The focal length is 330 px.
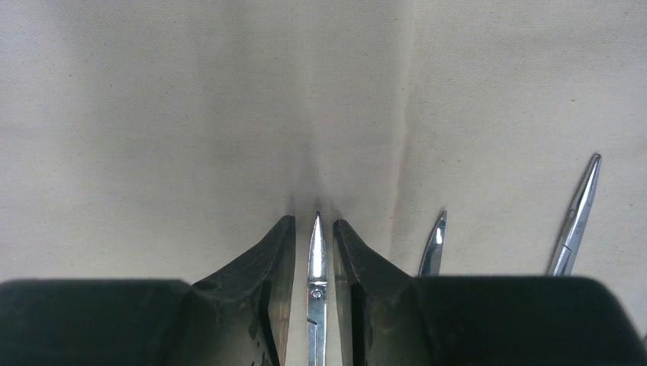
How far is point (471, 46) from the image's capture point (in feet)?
0.398

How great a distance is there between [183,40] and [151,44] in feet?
0.039

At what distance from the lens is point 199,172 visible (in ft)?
0.452

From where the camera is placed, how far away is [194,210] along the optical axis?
0.475ft

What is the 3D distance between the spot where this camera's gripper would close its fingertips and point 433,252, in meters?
0.059

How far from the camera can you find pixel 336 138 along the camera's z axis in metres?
0.134

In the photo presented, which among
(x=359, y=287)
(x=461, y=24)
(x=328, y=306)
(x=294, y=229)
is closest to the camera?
(x=359, y=287)

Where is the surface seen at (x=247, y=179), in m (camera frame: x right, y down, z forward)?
(-0.030, -0.003, 0.140)

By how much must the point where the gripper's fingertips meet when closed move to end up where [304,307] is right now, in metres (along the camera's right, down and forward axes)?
(-0.004, 0.043, 0.018)

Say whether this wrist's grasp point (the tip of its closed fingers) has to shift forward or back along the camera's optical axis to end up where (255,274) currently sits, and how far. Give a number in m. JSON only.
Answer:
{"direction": "back", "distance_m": 0.066}

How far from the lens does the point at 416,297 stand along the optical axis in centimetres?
3.7

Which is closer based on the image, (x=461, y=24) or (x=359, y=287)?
(x=359, y=287)

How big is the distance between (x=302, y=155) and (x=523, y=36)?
0.308 feet

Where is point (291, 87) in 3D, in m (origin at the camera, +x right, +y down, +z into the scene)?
(-0.011, -0.038, 0.126)

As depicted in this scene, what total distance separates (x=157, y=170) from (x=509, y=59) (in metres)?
0.146

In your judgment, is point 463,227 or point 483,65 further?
point 463,227

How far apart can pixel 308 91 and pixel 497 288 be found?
106mm

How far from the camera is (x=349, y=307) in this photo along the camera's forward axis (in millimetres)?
78

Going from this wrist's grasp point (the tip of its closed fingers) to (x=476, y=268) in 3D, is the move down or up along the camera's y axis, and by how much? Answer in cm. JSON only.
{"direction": "down", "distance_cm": 2.1}

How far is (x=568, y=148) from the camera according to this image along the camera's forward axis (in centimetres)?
13.7

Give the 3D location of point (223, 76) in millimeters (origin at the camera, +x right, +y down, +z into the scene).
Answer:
(-36, -42, 123)

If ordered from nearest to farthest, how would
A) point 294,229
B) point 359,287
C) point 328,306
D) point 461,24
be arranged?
point 359,287 → point 461,24 → point 294,229 → point 328,306

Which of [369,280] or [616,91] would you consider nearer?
[369,280]

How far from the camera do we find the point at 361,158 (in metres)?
0.137

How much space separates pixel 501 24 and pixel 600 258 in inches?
4.91

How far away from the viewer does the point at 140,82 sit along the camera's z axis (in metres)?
0.124

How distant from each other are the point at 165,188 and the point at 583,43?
6.85 inches
